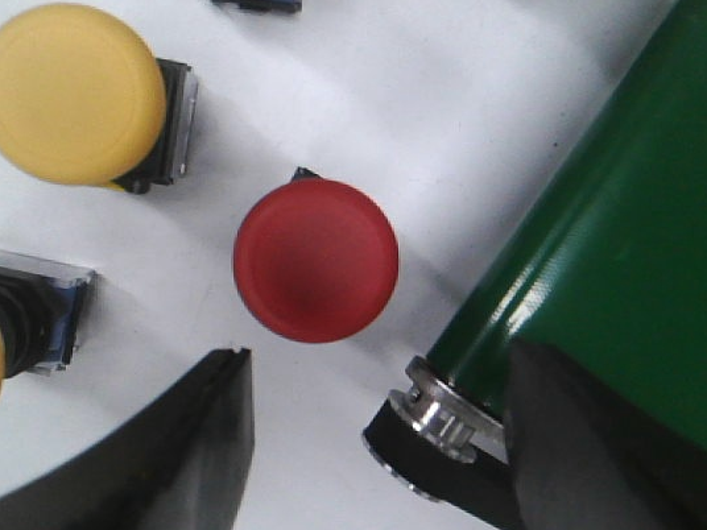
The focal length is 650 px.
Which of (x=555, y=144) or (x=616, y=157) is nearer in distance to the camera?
(x=616, y=157)

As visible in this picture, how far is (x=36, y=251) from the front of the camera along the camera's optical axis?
8.45 inches

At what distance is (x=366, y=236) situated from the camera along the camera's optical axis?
148 millimetres

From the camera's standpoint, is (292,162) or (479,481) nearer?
(479,481)

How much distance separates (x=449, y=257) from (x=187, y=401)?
0.144m

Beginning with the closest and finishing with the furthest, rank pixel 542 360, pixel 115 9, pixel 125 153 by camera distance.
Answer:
pixel 542 360
pixel 125 153
pixel 115 9

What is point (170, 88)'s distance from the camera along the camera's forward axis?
7.06 inches

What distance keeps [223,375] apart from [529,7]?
0.175 m

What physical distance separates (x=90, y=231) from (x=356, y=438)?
115 millimetres

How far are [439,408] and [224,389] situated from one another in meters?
0.073

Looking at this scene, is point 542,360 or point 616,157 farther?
point 616,157

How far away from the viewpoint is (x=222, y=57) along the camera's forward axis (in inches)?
8.34

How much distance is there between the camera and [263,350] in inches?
8.89

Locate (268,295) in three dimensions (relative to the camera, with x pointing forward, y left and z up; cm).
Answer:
(14.8, 1.9, -0.7)

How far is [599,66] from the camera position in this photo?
22.3 cm

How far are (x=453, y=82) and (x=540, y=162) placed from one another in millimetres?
42

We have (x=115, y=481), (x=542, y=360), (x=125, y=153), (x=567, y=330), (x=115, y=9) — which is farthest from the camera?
(x=115, y=9)

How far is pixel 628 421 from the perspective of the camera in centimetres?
9.0

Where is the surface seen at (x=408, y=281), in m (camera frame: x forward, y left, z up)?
(0.227, -0.019, -0.006)

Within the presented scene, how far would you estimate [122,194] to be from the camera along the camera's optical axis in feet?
0.704

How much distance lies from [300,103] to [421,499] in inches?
5.79

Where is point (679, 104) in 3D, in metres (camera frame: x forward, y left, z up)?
(0.158, -0.081, 0.040)

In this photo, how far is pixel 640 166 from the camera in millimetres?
159
